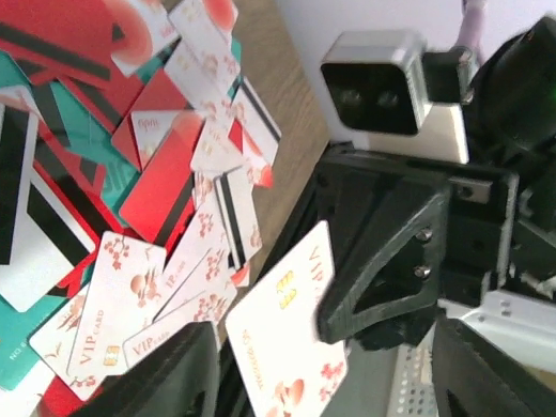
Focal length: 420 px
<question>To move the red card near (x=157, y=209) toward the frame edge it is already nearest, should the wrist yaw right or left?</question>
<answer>Right</answer>
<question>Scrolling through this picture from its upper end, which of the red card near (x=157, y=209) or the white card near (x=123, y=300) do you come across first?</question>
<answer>The red card</answer>
